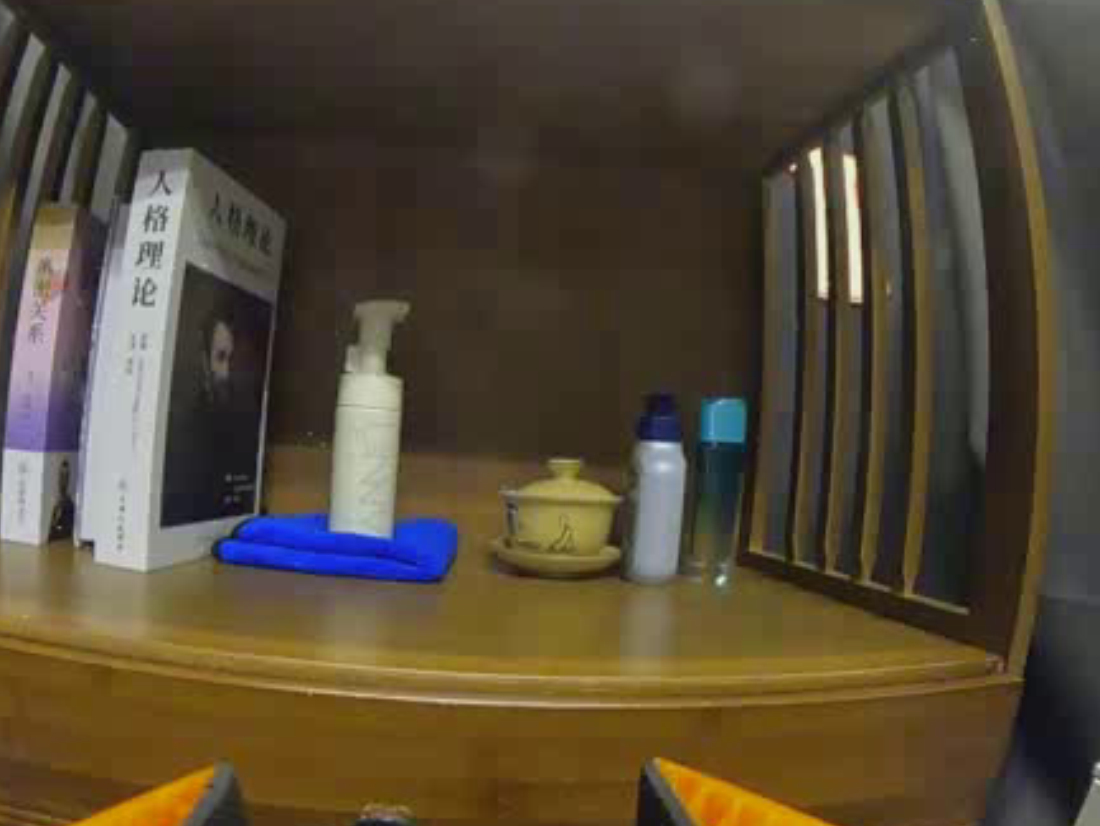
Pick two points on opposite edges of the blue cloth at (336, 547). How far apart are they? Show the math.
Real size ≈ 17.0 cm
Edge pixels: (219, 543), (458, 552)
Size in pixels = √((458 − 219)² + (552 − 543)²) = 239 px
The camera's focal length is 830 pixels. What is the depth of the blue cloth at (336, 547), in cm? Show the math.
Distance from the camera = focal length × real size ÷ size in pixels = 830 × 17.0 ÷ 239 = 59.0 cm
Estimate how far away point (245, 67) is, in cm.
59.0
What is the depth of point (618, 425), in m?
0.761
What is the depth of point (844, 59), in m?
0.482
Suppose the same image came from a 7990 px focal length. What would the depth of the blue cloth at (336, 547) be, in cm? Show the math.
Distance from the camera = focal length × real size ÷ size in pixels = 7990 × 17.0 ÷ 239 = 568.3 cm
